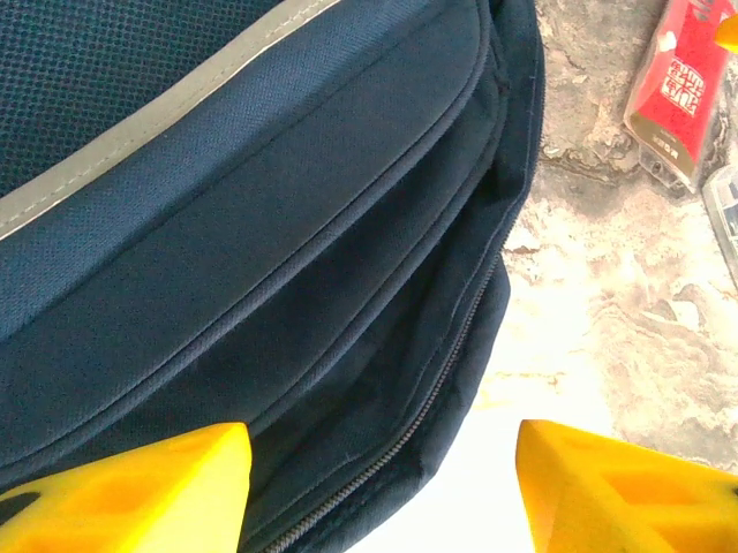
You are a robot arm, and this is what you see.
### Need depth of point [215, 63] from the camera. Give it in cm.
Roughly 12 cm.

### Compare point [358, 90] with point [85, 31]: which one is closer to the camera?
Point [85, 31].

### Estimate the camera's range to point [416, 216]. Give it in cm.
Roughly 16 cm.

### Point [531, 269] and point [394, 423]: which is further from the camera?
Point [531, 269].

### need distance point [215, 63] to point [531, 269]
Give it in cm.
Roughly 21 cm.

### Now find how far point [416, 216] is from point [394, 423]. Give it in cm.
Roughly 7 cm.

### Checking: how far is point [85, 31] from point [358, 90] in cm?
Roughly 7 cm.

